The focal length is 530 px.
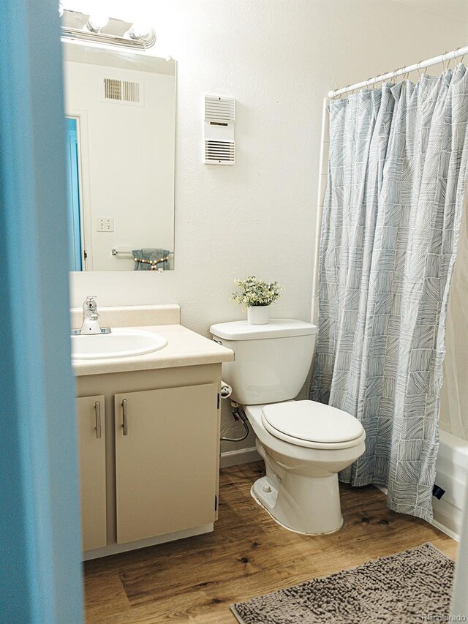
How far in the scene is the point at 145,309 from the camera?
2283 millimetres

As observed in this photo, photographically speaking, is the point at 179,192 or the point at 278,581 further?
the point at 179,192

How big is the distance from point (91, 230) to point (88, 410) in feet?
2.56

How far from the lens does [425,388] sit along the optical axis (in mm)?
2123

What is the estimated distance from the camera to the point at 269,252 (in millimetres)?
2572

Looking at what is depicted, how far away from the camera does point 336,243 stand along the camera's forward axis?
2553mm

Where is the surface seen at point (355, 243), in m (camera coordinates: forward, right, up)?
(2.35, 0.54, 0.30)

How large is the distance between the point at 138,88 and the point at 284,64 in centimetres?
73

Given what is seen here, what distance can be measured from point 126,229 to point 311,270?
3.20ft

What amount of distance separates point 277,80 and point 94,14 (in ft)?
2.78

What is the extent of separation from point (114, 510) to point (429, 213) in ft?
5.15

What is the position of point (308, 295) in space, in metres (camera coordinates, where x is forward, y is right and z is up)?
(2.71, 0.38, 0.09)

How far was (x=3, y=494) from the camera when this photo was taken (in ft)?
1.45

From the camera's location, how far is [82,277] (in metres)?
2.18

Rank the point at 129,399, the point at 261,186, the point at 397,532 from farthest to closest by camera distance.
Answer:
the point at 261,186 → the point at 397,532 → the point at 129,399

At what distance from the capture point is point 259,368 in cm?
235

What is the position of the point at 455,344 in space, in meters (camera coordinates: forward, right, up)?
(2.21, 0.91, -0.13)

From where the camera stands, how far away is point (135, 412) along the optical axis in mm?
1777

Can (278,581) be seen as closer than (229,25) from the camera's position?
Yes

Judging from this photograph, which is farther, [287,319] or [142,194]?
[287,319]

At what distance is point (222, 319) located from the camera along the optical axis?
2510 mm

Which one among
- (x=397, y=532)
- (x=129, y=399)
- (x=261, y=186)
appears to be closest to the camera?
(x=129, y=399)

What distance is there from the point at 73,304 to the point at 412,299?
4.42 feet
